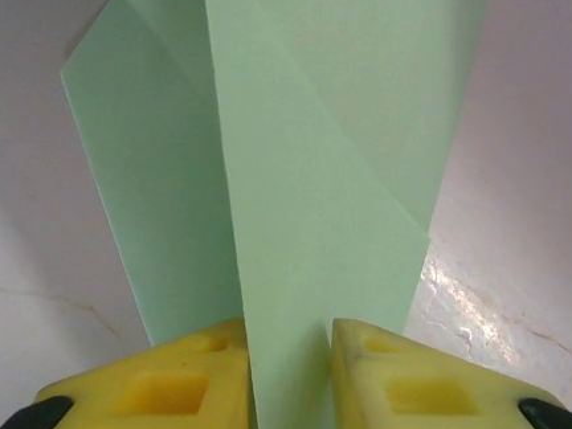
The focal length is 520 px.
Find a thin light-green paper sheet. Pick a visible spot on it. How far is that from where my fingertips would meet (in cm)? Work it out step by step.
Where the fingertips would meet: at (298, 343), depth ≈ 9.4 cm
Thin light-green paper sheet: at (265, 125), depth ≈ 8.7 cm
Ahead = object depth − fingertip depth = 8.7 − 9.4 = -0.7 cm
Right of the fingertips ≈ -0.6 cm
Down from the fingertips ≈ -3.9 cm
Total distance = √(ahead² + right² + down²) = √((-0.7)² + (-0.6)² + (-3.9)²) = 4.0 cm
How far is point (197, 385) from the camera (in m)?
0.072
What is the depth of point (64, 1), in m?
0.129
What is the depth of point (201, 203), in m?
0.117
